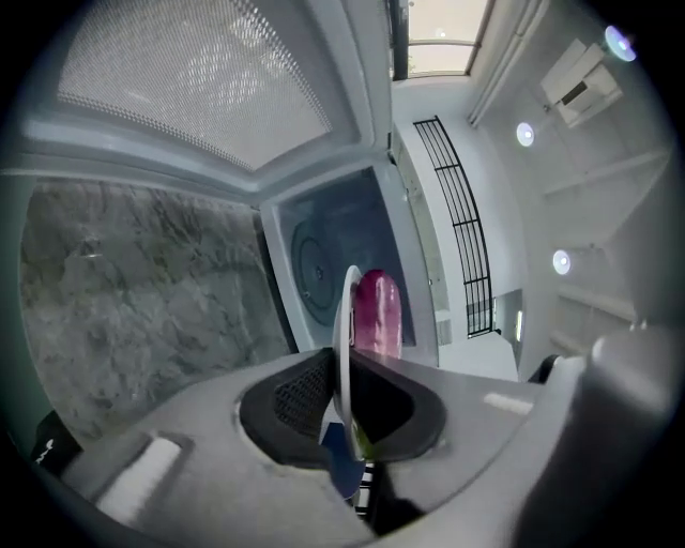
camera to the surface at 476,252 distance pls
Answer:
~3.37 meters.
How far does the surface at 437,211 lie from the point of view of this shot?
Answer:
~3.48 meters.
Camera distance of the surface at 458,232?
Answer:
~3.44 meters.
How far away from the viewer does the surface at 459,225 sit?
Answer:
~3.42 meters.
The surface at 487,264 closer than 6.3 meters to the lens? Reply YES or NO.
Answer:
YES.
